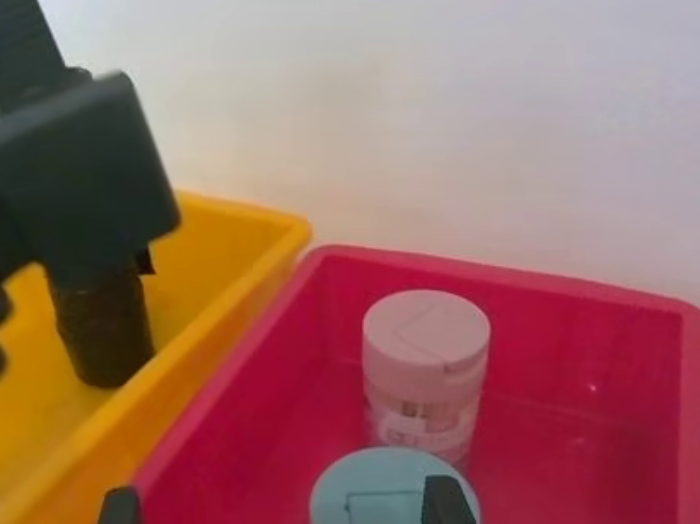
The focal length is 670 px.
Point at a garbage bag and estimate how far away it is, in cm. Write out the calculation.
Position in the image: (99, 316)
Edge pixels: (60, 336), (149, 319)
Span in the image = √((149 - 60)² + (336 - 319)²) = 91 px
True span ≈ 4.8 cm
Distance from the camera = focal length × true span / span in the image = 670 × 4.8 / 91 = 35.3 cm
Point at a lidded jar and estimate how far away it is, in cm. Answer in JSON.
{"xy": [393, 523], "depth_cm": 19.2}
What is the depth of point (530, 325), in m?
0.313
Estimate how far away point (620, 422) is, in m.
0.318
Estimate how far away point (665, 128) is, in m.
0.306
